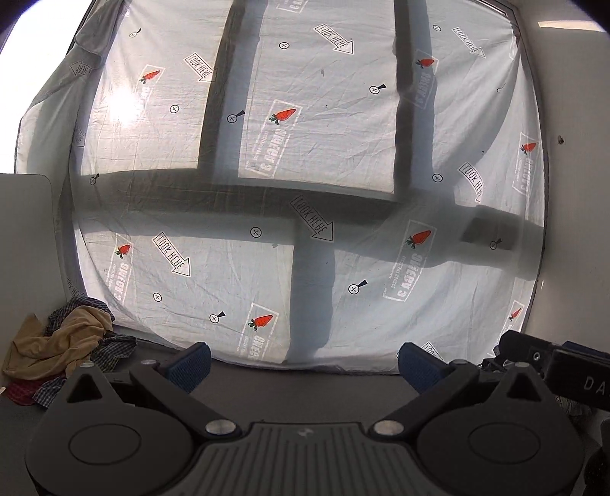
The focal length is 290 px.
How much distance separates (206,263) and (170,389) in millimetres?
733

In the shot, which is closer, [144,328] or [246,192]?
[246,192]

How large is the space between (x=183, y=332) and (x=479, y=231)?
37.86 inches

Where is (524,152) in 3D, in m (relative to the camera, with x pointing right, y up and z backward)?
(0.738, 0.424, -0.671)

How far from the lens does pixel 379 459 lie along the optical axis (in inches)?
1.98

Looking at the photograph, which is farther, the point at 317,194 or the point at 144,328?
the point at 144,328

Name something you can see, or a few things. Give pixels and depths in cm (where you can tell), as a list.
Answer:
- white sheet [305, 172]: 71.6 cm
- grey flat panel [23, 237]
- dark grey table [305, 385]: 75.3 cm

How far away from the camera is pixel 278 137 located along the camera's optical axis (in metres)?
0.695

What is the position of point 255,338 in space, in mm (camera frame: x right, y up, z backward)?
(-142, -173, -818)

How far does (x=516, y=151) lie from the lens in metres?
0.672

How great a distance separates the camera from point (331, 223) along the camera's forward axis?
0.739 meters

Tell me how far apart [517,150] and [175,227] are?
1.107 m

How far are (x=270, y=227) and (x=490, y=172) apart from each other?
69.0 cm

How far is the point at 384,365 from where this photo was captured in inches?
33.67

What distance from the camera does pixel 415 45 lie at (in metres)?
0.610

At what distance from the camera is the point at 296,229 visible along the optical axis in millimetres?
744

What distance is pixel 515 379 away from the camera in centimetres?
7.2
